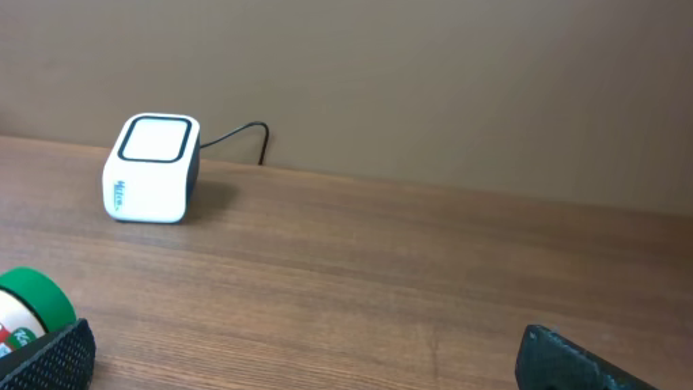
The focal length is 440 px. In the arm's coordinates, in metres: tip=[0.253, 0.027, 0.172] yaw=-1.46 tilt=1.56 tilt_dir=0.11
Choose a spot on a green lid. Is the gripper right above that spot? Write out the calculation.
Green lid: pixel (25, 281)
Where the gripper would land: below the image
Gap right in the image ≈ -0.176 m
Gap up in the image ≈ 0.158 m
Image right, in the arm's axes = (cos(yaw), sin(yaw)) = (cos(-1.46), sin(-1.46)) = (0.111, -0.994)
Image up, in the arm's axes = (-sin(yaw), cos(yaw)) = (0.994, 0.111)
Move = gap right × image right + gap up × image up = -0.176 × (0.111, -0.994) + 0.158 × (0.994, 0.111) = (0.138, 0.192) m
Target = tip + move = (0.253, 0.027) + (0.138, 0.192) = (0.391, 0.219) m
Length of the move = √(0.138² + 0.192²) = 0.236 m
Lined up (within 0.02 m)? 0.236 ≥ 0.02, so no
